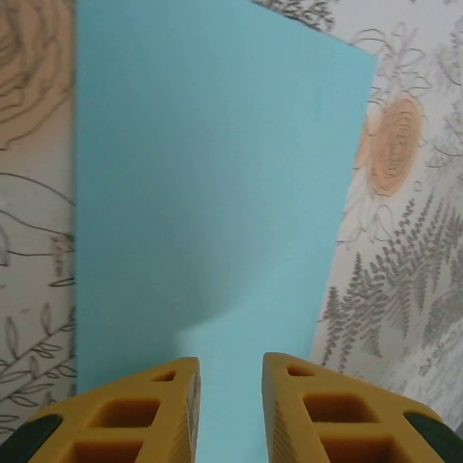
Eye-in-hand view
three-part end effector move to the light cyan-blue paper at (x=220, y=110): 0.3 centimetres left / 5.9 centimetres up / 2.3 centimetres forward.
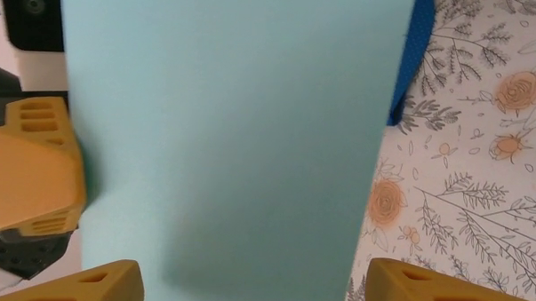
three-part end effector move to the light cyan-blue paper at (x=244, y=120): 0.2 centimetres left / 4.0 centimetres up / 1.2 centimetres forward.
